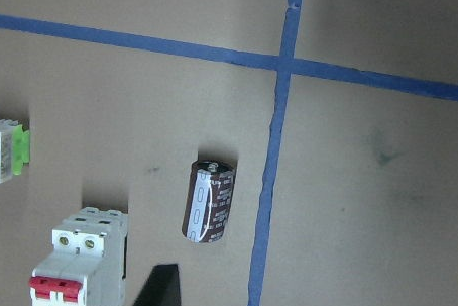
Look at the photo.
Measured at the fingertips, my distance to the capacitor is 16.6cm.
